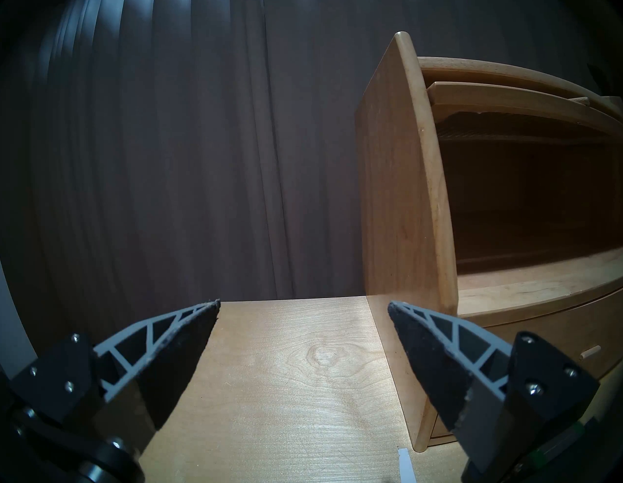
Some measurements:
The camera's distance to the surface at x=409, y=328 comes out to 8.7 centimeters.
Of the pair the surface at x=286, y=98 and the surface at x=377, y=349, the one farther out is the surface at x=286, y=98.
Between the surface at x=492, y=66 and the surface at x=211, y=455, the one that lies farther from the camera is the surface at x=211, y=455.
The camera sees the surface at x=325, y=461 at a depth of 21.1 centimeters.
The vector from the surface at x=377, y=349 to the surface at x=492, y=66 has a length of 38.9 centimeters.
The surface at x=465, y=338 appears at a camera distance of 7.3 centimeters.
A straight line from the surface at x=211, y=455 to the surface at x=465, y=338 would be 29.9 centimeters long.
